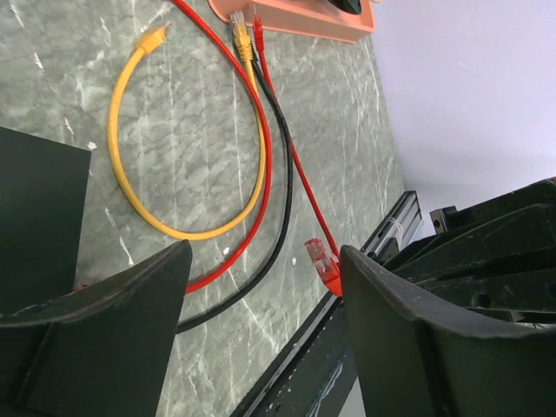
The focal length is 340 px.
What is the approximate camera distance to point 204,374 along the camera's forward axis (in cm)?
28.6

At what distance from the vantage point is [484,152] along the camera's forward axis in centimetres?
66.0

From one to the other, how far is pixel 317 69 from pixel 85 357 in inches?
18.57

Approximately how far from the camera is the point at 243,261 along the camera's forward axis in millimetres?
332

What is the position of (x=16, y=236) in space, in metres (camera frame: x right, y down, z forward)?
(-0.132, 0.013, 0.170)

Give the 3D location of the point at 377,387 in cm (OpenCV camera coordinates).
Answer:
(2.7, 4.7, 9.0)

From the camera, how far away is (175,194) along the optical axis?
0.28 m

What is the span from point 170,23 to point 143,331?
0.890ft

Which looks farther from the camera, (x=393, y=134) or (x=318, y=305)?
(x=393, y=134)

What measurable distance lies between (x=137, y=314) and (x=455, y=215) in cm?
21.5

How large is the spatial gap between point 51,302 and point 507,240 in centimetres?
19.0

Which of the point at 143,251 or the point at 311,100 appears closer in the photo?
the point at 143,251

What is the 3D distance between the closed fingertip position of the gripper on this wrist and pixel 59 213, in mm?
121

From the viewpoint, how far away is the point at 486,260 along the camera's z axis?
0.571 ft

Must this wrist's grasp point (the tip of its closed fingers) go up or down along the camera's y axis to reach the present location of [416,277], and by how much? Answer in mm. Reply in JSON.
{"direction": "down", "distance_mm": 21}

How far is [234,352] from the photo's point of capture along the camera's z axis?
1.032 ft

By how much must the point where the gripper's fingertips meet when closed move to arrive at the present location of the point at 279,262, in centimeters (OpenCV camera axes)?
(0.9, 4.0, 22.5)

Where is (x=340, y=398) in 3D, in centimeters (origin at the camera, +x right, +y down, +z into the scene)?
(8.4, 24.9, 44.9)

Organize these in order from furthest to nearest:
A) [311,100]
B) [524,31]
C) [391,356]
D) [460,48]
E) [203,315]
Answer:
1. [460,48]
2. [524,31]
3. [311,100]
4. [203,315]
5. [391,356]

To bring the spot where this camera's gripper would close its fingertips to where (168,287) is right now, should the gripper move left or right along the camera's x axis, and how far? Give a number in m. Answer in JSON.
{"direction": "left", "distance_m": 0.032}

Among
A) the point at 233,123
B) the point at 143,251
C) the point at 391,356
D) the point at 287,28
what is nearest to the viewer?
the point at 391,356

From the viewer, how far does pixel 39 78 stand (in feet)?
0.67

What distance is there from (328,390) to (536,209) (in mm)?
356

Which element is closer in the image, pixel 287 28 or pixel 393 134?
pixel 287 28

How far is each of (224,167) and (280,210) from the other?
9.1 centimetres

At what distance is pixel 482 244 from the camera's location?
6.90 inches

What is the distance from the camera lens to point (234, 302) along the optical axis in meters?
0.31
